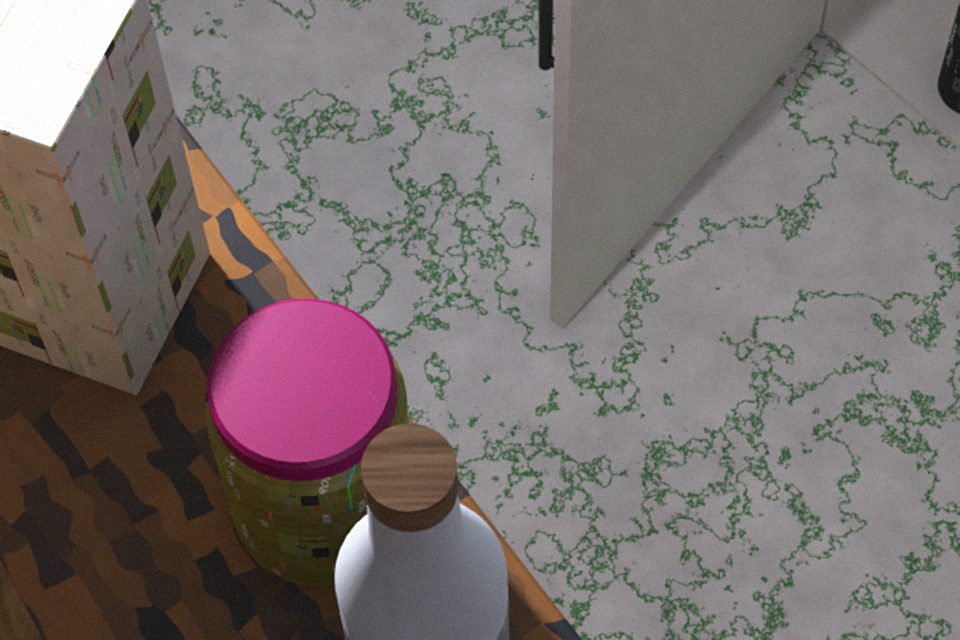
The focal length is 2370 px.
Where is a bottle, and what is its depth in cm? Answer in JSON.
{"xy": [419, 549], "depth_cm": 76.2}
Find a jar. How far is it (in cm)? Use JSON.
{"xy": [299, 429], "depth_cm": 87.1}
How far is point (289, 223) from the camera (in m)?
2.141
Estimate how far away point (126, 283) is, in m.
0.950
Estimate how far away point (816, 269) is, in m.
2.109
